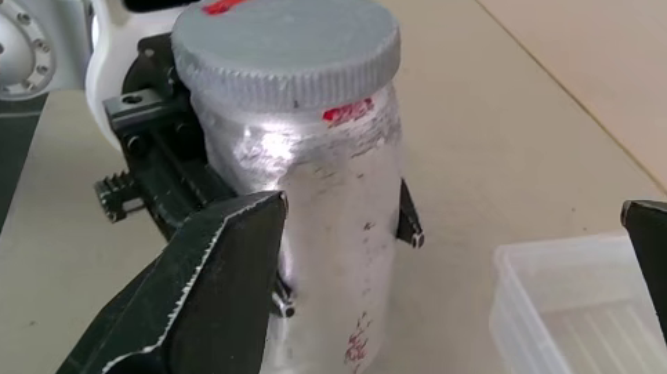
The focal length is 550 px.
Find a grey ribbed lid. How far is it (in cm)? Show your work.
Location: (275, 46)
Opposite edges: (173, 47), (399, 47)
Size in pixels = 399 − 173 = 226 px
Physical size ≈ 5.3 cm
Distance from the camera = focal length × physical size ÷ size in pixels = 550 × 5.3 ÷ 226 = 12.9 cm
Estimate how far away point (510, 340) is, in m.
0.253
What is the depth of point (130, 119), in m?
0.153
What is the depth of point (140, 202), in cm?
16.6
